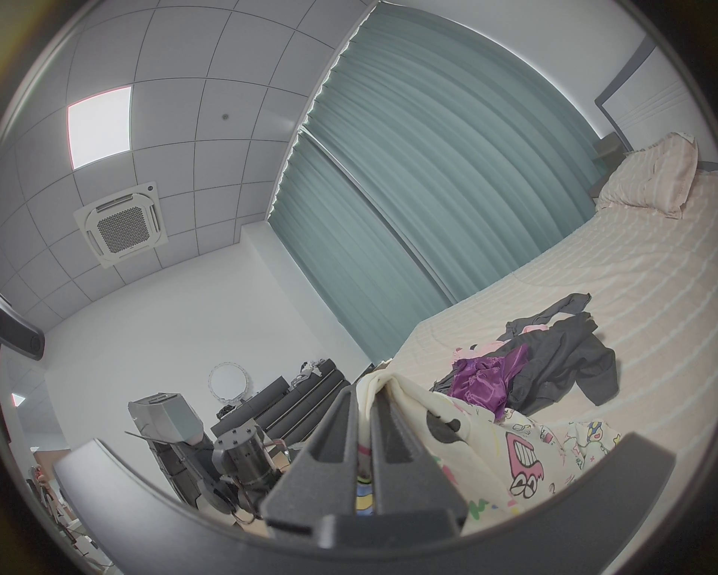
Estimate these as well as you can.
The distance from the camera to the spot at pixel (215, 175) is 1.7 meters.
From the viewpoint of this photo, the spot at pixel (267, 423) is 1.7 meters away.
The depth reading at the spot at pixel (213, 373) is 1.9 meters.
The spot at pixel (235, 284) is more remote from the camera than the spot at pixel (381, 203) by 0.9 meters.
